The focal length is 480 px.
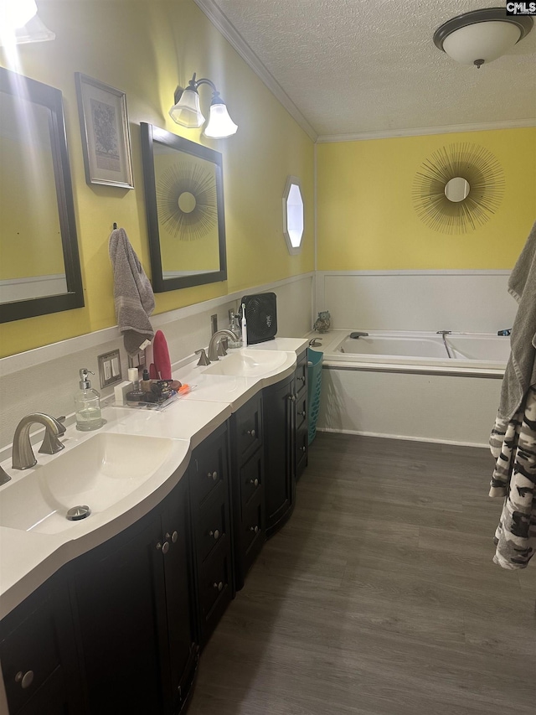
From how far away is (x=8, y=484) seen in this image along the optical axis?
1139 mm

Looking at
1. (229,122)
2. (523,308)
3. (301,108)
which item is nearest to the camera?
(523,308)

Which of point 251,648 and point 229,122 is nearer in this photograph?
point 251,648

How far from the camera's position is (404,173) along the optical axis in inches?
172

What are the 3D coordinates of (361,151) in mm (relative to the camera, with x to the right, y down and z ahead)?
(859, -1895, 4453)

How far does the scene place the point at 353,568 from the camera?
2.13 meters

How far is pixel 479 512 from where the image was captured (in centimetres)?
255

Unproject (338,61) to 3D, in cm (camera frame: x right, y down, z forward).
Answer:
(40, -168, 274)

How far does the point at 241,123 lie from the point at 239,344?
126cm

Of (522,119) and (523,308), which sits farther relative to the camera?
(522,119)

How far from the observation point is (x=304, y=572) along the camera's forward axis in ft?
6.91

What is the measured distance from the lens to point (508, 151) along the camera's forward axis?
4145 millimetres

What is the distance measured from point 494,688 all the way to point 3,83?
88.7 inches

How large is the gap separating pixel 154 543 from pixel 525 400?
1030 mm

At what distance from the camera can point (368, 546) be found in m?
2.28

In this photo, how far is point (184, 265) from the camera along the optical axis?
215 centimetres

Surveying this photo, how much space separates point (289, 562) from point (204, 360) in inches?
38.7

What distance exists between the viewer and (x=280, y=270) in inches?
143

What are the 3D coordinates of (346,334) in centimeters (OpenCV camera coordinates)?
(74, -22, 457)

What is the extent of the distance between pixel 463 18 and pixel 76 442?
2495mm

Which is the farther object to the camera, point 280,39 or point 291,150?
point 291,150

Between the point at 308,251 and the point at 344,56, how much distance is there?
1.98 metres

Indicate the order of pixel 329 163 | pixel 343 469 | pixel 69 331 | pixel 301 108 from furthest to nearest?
pixel 329 163 → pixel 301 108 → pixel 343 469 → pixel 69 331
